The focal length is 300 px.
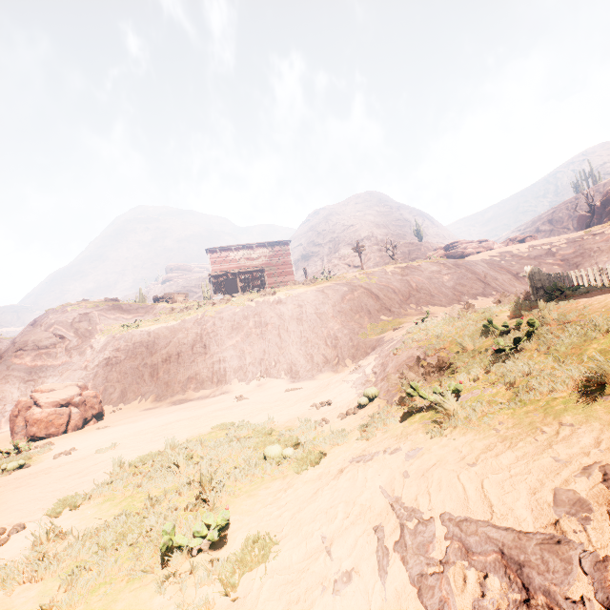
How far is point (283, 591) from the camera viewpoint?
2.65 metres

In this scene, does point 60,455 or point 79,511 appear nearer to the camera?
point 79,511

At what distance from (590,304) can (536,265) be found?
86.7 feet

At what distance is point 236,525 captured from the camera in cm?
378

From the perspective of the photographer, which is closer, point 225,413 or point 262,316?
point 225,413

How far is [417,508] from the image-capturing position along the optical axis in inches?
102

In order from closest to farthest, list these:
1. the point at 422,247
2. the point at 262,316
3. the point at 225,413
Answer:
1. the point at 225,413
2. the point at 262,316
3. the point at 422,247

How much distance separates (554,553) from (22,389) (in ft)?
85.0

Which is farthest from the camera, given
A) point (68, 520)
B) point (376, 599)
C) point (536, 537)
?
point (68, 520)

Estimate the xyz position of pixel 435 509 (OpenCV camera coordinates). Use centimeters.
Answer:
(106, 166, 248)

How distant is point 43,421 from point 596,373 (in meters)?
15.9

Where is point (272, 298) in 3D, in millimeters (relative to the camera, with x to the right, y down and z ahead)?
(-2350, -443, 21797)

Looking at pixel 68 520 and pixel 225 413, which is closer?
pixel 68 520

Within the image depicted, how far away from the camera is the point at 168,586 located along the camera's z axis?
9.77ft

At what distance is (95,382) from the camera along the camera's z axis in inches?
718

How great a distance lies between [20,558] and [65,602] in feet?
4.51

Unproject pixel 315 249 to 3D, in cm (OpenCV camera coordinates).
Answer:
(250, -1271, 6950)

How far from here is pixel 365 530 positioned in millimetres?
2732

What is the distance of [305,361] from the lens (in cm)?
1722

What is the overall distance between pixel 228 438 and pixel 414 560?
5.32 metres

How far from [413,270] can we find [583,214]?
1196 inches

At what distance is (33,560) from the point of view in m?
3.76

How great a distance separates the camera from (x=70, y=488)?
6.00 metres
